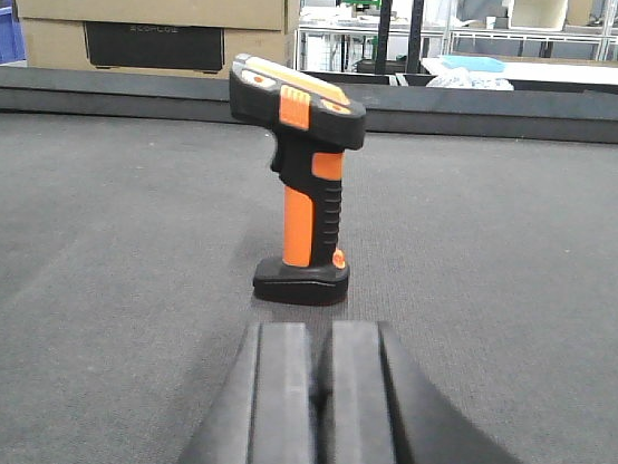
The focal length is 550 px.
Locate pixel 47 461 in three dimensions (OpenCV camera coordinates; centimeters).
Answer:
(-13.7, 12.0, 29.7)

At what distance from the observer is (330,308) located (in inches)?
17.35

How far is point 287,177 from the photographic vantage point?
0.41 m

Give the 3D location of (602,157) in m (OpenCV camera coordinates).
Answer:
(0.456, -0.116, 0.853)

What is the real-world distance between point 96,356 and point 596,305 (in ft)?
1.27

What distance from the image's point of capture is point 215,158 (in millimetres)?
807

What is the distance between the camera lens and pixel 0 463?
295 mm

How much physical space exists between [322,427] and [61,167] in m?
0.76

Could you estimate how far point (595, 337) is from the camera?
1.351ft

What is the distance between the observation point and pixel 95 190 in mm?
673

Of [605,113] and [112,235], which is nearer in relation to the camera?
[112,235]

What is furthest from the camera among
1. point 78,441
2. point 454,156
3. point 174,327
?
point 454,156

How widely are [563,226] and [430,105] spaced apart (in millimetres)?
416

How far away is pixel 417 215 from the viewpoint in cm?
62.8

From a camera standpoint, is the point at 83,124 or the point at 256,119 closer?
the point at 256,119

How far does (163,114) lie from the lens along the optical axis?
1.02m

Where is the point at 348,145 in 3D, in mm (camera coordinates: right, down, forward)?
(28, -62, 393)

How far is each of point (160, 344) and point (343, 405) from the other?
12.92 inches

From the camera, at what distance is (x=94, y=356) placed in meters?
0.38

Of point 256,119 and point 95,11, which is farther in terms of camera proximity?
point 95,11

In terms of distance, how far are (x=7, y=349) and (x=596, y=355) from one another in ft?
1.33

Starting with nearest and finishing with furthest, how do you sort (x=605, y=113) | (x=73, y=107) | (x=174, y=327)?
(x=174, y=327) < (x=605, y=113) < (x=73, y=107)
